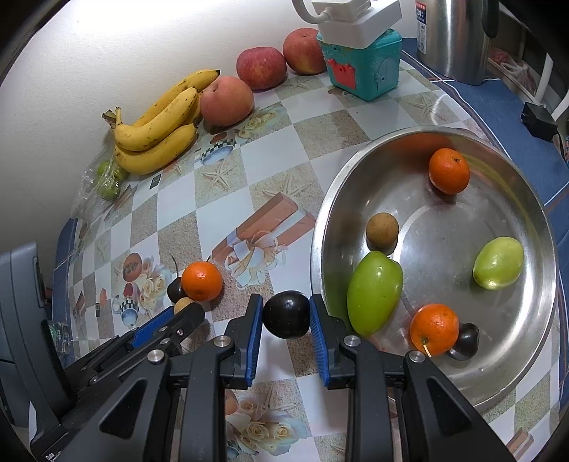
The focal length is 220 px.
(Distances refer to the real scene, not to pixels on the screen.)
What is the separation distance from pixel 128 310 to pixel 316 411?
0.854 ft

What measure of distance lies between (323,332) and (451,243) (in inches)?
5.59

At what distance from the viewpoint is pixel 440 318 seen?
0.107 m

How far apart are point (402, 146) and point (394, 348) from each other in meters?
0.164

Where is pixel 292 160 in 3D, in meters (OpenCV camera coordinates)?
(0.009, -0.085, 0.209)

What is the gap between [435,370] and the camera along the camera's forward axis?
0.179 feet

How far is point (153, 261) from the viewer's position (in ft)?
0.778

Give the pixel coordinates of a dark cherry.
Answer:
[464,342]

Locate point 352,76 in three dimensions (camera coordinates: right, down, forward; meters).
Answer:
(0.078, -0.190, 0.183)

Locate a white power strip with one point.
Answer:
(361, 26)

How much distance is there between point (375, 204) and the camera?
0.168 metres

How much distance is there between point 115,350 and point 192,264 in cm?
10.5

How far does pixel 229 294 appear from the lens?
19.3 centimetres

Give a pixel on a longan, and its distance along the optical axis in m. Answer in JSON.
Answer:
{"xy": [382, 229], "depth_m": 0.145}

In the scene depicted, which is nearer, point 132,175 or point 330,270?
point 330,270

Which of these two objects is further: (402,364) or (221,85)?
(221,85)

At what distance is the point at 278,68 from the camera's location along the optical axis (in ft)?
0.764

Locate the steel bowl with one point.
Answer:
(501,337)

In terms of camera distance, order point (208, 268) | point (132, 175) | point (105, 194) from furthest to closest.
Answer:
point (132, 175)
point (105, 194)
point (208, 268)

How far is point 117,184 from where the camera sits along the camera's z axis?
1.009 ft

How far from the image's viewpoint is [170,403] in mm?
53

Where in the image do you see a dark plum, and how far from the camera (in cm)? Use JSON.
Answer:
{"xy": [285, 313], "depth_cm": 10.9}

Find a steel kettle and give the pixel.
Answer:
(459,36)
